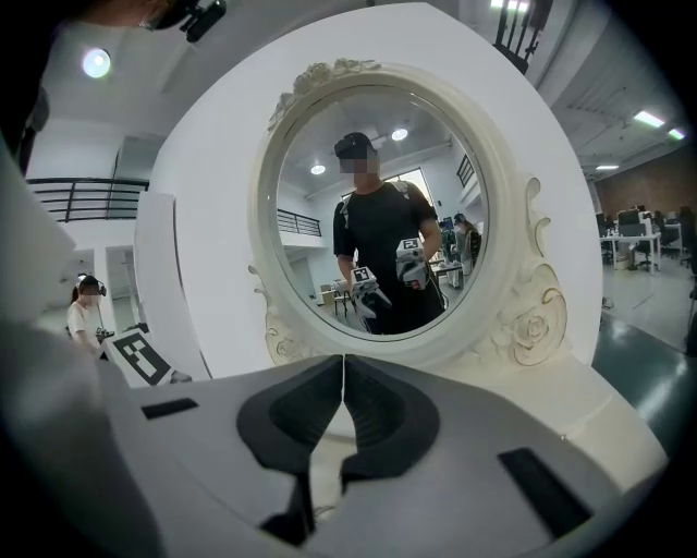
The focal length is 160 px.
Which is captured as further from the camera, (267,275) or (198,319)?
(198,319)

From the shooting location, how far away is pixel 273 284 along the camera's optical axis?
14.26 inches

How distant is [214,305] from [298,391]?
710mm

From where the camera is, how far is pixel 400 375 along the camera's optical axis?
7.6 centimetres

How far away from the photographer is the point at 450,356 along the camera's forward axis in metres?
0.231

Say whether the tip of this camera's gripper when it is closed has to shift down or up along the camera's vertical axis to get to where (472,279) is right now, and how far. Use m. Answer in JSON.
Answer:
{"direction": "up", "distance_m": 0.046}

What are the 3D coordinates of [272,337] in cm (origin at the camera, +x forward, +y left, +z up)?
(39.1, 19.9, -16.2)

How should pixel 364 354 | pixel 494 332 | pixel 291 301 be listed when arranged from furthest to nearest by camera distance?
pixel 291 301, pixel 364 354, pixel 494 332

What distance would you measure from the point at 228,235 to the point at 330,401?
542 millimetres

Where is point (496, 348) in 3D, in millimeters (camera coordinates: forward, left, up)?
(204, -243, -121)

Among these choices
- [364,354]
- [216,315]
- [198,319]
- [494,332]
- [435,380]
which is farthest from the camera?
[198,319]

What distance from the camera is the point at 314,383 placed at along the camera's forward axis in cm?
7.5

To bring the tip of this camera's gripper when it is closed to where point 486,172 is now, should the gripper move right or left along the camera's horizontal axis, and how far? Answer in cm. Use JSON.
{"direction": "right", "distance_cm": 21.8}

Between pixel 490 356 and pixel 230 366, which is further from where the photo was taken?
pixel 230 366

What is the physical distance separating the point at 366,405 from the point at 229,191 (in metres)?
0.619

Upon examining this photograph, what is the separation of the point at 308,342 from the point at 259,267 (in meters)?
0.212

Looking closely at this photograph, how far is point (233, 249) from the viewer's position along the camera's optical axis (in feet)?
1.406

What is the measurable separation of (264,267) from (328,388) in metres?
0.345

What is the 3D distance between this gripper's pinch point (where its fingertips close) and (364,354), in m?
0.217

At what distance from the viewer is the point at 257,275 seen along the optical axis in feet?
1.262

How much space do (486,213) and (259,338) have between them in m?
0.590

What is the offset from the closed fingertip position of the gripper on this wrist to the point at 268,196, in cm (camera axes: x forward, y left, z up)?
(25.5, 19.3, 24.8)

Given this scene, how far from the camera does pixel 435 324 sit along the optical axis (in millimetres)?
265

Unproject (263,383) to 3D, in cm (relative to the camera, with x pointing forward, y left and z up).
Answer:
(6.3, 4.0, -5.0)

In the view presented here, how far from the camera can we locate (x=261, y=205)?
354 mm

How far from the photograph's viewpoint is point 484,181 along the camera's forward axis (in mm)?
194

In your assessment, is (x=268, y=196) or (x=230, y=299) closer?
(x=268, y=196)
